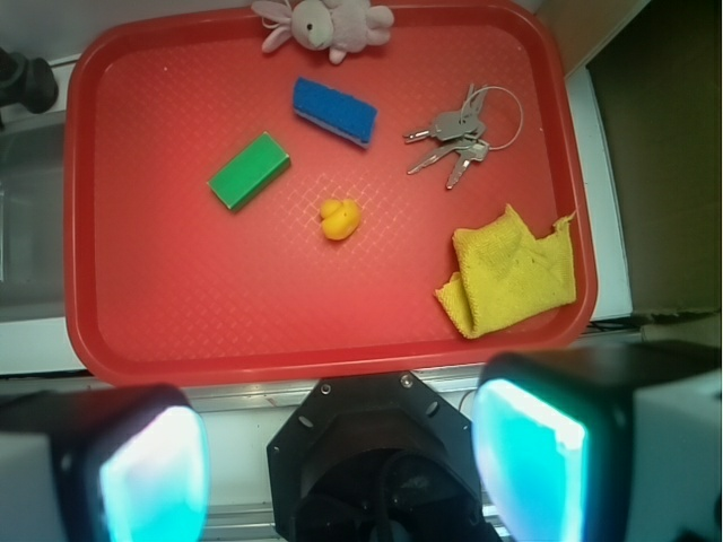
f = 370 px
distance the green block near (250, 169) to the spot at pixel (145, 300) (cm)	13
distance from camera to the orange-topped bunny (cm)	Not in this picture
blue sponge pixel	(336, 110)
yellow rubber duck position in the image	(340, 218)
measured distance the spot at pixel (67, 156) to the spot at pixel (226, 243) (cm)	15
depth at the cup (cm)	Not in this picture
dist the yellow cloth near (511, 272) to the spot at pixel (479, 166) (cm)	9
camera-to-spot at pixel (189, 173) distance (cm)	29
